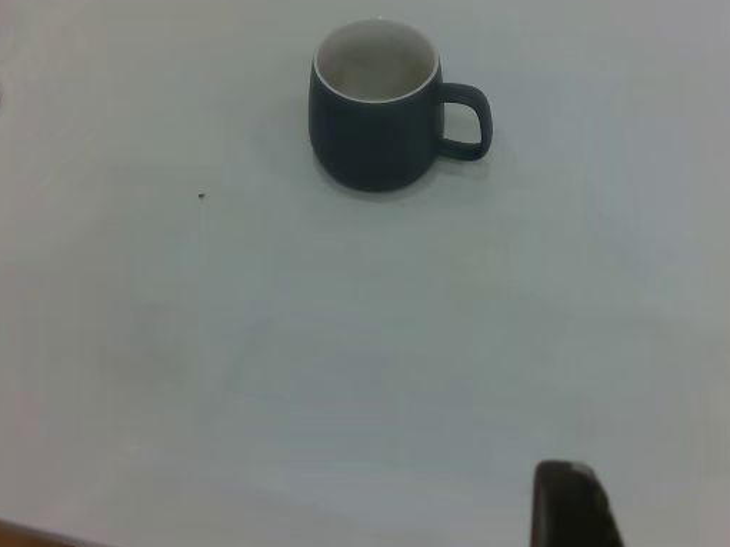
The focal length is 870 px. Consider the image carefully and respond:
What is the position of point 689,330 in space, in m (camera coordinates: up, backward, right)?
(-0.036, -0.541, 0.202)

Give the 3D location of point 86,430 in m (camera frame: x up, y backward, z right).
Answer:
(-0.092, -0.510, -0.162)

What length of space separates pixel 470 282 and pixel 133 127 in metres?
0.271

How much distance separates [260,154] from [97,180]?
0.114m

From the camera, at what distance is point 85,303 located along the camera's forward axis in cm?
55.7

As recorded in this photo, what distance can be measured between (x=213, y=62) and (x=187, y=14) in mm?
57

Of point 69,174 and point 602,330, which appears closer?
point 602,330

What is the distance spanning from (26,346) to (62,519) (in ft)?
0.379

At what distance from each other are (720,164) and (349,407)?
31.6cm

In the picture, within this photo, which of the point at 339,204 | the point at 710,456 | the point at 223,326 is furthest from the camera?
the point at 339,204

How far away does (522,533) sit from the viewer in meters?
0.474

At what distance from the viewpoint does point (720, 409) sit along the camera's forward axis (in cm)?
51.3

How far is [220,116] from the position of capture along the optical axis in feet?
2.100

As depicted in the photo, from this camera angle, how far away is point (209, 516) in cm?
48.2

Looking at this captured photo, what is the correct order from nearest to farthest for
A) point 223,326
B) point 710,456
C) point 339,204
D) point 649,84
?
point 710,456 → point 223,326 → point 339,204 → point 649,84

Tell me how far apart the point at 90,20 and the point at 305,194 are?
0.245m

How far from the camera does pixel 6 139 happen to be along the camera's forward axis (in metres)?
0.630

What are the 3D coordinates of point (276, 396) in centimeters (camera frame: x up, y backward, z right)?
(-7.4, -52.0, -5.3)

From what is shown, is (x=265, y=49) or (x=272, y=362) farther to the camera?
(x=265, y=49)

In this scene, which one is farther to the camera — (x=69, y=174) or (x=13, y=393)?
(x=69, y=174)

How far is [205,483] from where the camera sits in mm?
492

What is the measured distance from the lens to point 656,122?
63.2 centimetres

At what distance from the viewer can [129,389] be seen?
1.720ft
